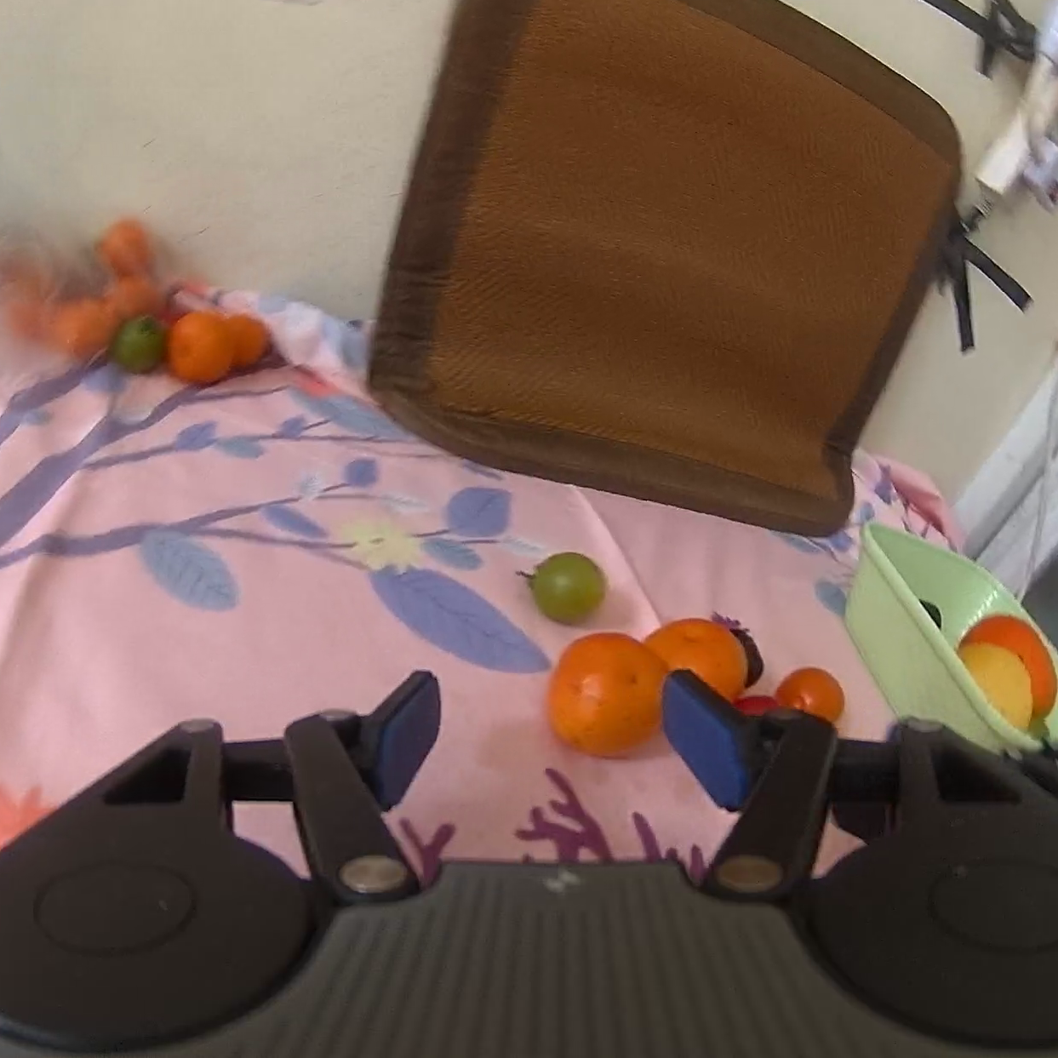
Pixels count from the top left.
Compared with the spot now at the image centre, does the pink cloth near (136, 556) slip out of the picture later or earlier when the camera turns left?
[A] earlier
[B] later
B
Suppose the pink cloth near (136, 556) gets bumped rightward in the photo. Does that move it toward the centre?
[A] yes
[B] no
A
